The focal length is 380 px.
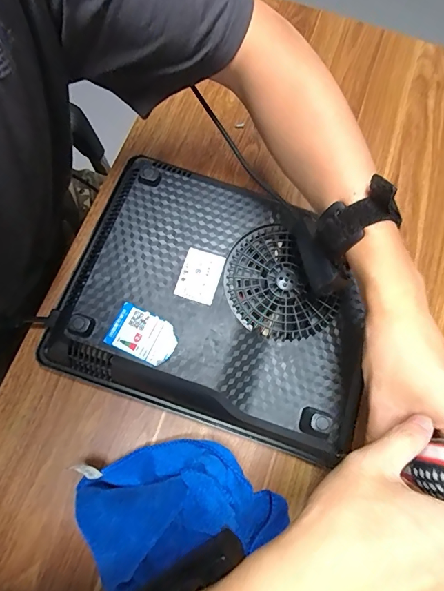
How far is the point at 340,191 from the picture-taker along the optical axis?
290 millimetres

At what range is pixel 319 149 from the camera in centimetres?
29.4

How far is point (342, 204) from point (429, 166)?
1.024 ft

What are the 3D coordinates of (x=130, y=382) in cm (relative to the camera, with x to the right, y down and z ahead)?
(-9.5, 9.0, 39.7)

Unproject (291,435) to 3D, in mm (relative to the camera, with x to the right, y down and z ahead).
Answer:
(68, 138, 376)

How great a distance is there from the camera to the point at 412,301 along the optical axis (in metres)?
0.275

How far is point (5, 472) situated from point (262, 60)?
449 millimetres

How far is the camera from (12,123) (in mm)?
280

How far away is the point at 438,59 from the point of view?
0.576m

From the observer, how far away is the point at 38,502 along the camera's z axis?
381 mm

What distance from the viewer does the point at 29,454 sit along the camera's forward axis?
15.47 inches

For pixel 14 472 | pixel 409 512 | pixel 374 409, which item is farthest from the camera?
pixel 14 472

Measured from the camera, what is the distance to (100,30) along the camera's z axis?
27.5 cm

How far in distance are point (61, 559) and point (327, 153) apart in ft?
1.440

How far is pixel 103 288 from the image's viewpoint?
392 mm

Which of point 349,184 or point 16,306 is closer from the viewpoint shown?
point 349,184

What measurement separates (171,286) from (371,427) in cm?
22.7

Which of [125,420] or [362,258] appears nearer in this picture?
[362,258]

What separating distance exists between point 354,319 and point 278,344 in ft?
0.281

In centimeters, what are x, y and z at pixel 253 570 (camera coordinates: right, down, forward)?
(1.4, 12.6, 17.6)

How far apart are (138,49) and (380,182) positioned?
20.6cm

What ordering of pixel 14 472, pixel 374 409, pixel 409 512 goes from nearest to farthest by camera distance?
pixel 409 512
pixel 374 409
pixel 14 472
